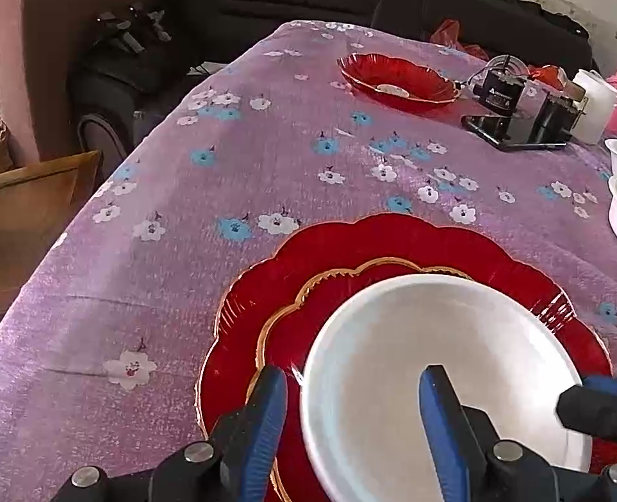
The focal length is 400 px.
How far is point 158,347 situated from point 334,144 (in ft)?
0.806

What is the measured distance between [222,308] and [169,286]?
6.8 cm

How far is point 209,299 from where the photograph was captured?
8.48 inches

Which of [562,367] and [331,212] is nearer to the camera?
[562,367]

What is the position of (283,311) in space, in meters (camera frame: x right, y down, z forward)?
(-0.012, 0.029, 0.186)

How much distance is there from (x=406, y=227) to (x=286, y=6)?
1.499 metres

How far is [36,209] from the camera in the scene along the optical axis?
64.6 centimetres

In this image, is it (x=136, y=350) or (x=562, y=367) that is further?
(x=136, y=350)

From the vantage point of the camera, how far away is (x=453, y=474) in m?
0.072

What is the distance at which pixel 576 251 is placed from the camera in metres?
0.305

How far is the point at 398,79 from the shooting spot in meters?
0.511

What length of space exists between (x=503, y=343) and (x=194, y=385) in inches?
5.92

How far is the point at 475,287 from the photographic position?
0.177 meters

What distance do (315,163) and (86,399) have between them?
10.04 inches

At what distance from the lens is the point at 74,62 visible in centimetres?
104.8

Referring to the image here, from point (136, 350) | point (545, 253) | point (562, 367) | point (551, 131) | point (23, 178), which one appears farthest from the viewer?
point (23, 178)

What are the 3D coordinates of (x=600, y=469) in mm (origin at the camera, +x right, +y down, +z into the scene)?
(136, 103, 126)

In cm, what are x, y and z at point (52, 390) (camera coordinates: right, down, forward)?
(-13.1, 6.6, 15.9)

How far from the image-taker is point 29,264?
0.554m

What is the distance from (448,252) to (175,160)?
0.220m

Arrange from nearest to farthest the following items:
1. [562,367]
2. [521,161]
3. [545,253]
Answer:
[562,367] → [545,253] → [521,161]

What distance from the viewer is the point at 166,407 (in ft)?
0.544

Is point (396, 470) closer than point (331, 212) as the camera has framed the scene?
Yes
